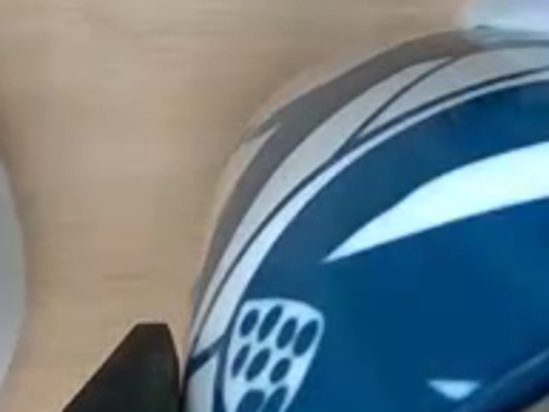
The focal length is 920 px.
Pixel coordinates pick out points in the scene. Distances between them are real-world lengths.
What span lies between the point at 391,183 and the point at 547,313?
0.025 m

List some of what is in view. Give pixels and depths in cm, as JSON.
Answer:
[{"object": "blue-and-white patterned mug", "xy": [527, 277], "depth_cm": 6.7}]

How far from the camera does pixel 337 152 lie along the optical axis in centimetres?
9.9

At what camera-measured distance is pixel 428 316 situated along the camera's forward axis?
0.224 feet

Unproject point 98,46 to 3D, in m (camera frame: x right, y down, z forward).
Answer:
(-0.033, -0.030, 0.168)

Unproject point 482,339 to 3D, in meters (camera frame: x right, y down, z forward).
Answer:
(0.013, 0.009, 0.064)

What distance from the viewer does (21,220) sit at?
171mm

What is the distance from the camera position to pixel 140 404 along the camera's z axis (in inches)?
3.20

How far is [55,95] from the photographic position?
0.169m

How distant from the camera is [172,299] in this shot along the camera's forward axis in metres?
0.174

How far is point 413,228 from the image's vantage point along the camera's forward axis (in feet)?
0.254

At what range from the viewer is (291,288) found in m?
0.081
